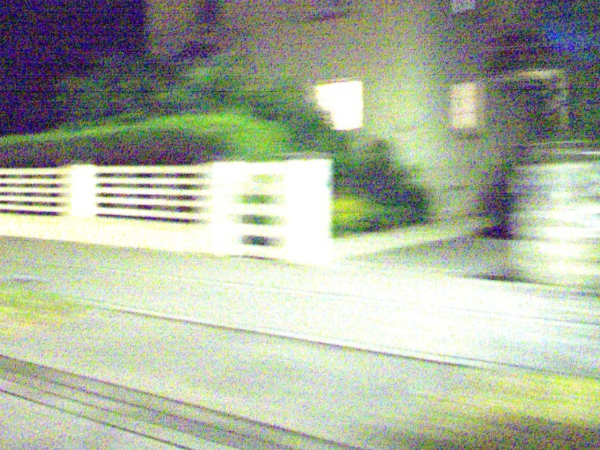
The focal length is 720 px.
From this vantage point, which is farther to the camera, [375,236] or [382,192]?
[382,192]

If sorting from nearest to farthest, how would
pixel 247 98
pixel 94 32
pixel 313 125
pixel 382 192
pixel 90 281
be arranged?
pixel 90 281
pixel 247 98
pixel 313 125
pixel 382 192
pixel 94 32

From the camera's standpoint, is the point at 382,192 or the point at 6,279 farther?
the point at 382,192

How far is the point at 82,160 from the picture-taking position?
41.5ft

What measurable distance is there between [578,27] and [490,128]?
53.2 feet

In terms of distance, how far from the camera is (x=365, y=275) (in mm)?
8960

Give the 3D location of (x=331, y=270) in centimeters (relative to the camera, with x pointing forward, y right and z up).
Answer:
(947, 39, -56)

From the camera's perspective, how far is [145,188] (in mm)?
11743

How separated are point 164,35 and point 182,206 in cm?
1108

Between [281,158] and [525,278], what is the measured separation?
3364mm

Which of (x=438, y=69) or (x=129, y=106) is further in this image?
(x=438, y=69)

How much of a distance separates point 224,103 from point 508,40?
10.6 m

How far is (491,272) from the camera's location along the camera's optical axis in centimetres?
949

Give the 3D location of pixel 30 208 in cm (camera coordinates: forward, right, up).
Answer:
(1341, -521, 28)

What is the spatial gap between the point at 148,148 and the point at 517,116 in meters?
13.3

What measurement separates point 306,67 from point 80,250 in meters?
8.72

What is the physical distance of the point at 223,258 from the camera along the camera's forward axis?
34.4ft

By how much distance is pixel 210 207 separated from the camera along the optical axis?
35.3ft

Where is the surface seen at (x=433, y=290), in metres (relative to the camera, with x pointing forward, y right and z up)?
(7.89, 1.35, -0.65)

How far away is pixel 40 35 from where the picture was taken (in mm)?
19913

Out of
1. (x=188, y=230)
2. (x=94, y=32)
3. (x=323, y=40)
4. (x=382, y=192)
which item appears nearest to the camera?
(x=188, y=230)

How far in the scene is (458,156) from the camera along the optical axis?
18.4 metres

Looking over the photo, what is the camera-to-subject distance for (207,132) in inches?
429
